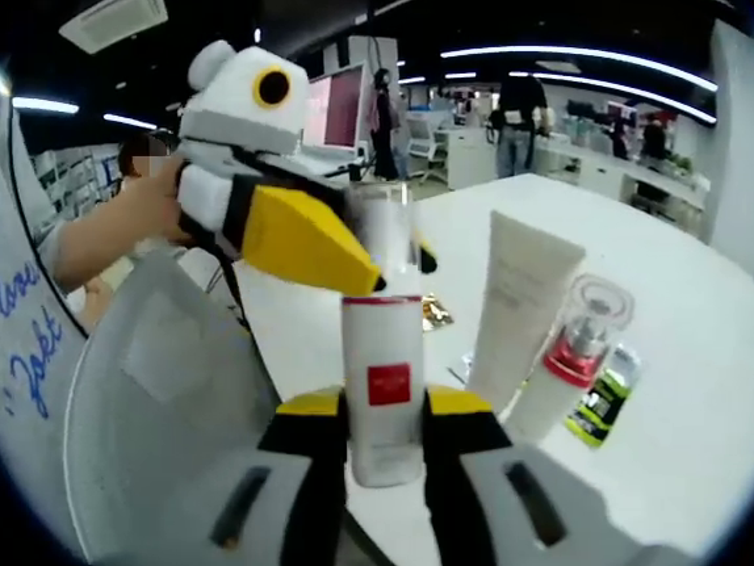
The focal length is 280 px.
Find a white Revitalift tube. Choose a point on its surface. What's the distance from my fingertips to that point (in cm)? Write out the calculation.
Where the fingertips would meet: pixel (412, 376), depth ≈ 12.8 cm
White Revitalift tube: pixel (381, 323), depth ≈ 8.4 cm
Forward = object depth - fingertip depth = 8.4 - 12.8 = -4.4 cm
Right of the fingertips ≈ -1.4 cm
Down from the fingertips ≈ -3.7 cm
Total distance = √(forward² + right² + down²) = √((-4.4)² + (-1.4)² + (-3.7)²) = 5.9 cm
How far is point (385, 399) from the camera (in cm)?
8.2
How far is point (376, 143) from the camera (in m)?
3.348
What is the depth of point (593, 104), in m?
3.180
